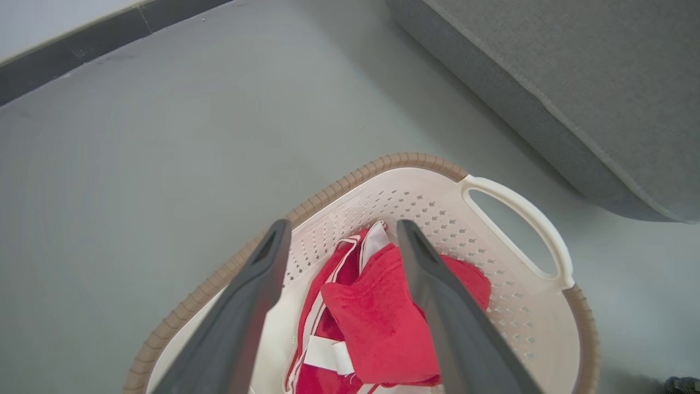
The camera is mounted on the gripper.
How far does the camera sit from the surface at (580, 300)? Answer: Around 19.7 centimeters.
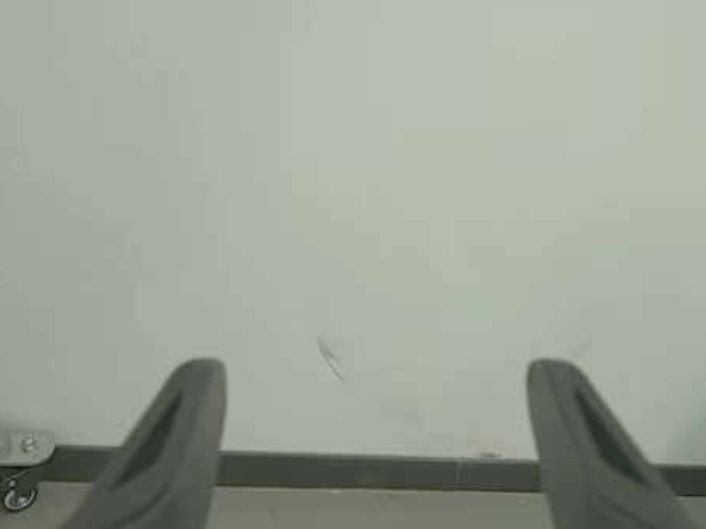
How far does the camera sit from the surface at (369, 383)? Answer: Around 84.6 centimeters.
